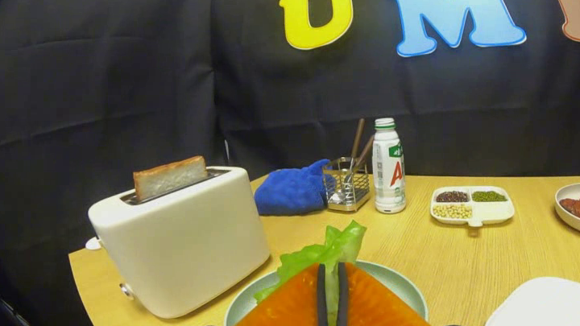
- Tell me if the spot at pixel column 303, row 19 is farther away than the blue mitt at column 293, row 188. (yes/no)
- Yes.
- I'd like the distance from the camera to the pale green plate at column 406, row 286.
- It's roughly 9.4 inches from the lens.
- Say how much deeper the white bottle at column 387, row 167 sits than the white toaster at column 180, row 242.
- It's 7.9 inches farther away.
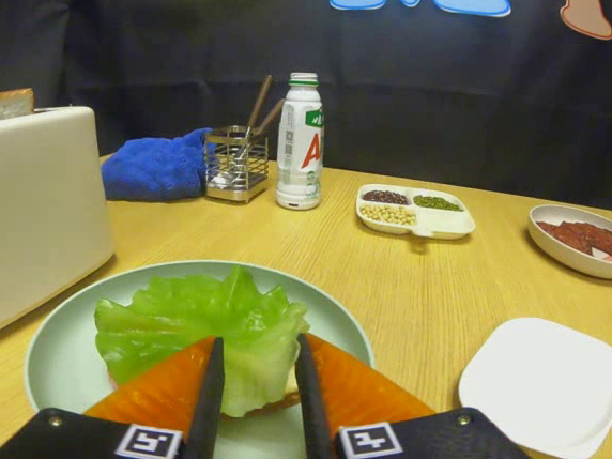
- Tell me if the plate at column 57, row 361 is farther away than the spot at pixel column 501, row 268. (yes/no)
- No.
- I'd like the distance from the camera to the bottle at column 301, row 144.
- It's roughly 17.4 inches from the lens.
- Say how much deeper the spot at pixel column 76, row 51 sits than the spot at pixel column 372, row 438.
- It's 26.3 inches farther away.
